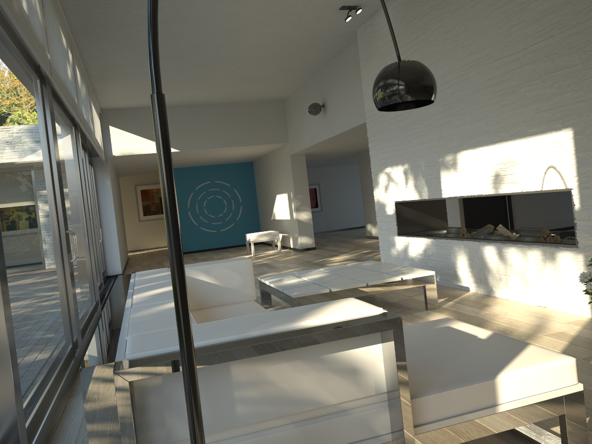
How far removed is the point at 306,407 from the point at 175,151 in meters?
8.72

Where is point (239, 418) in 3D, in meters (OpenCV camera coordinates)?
(-0.15, 0.55, 1.39)

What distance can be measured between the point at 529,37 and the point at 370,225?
800 cm

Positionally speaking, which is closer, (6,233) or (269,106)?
(6,233)

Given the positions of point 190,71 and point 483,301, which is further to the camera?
point 190,71

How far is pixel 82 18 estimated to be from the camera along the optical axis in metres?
5.10

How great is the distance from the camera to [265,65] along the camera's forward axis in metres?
7.55

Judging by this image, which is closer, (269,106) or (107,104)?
(107,104)

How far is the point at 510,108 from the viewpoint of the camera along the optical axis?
3966mm

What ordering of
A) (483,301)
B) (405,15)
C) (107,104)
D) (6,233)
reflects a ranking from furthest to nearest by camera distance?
(107,104)
(405,15)
(483,301)
(6,233)

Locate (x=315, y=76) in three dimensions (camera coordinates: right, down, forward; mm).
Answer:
(317, -2284, 8400)

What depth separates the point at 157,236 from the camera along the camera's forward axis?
652 inches

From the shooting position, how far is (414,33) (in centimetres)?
514

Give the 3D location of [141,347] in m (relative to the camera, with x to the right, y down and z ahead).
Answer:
(-0.42, 0.36, 1.38)

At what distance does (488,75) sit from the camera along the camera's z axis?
4159mm

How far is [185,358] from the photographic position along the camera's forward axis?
885 mm

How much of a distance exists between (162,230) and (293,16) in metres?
12.0

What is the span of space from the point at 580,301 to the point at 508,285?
71 cm

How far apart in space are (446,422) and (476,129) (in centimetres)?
333

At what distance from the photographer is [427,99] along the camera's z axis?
236cm

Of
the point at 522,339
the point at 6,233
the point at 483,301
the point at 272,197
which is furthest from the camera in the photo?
the point at 272,197

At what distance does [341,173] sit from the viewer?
50.7 feet

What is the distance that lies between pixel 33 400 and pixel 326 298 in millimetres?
2128
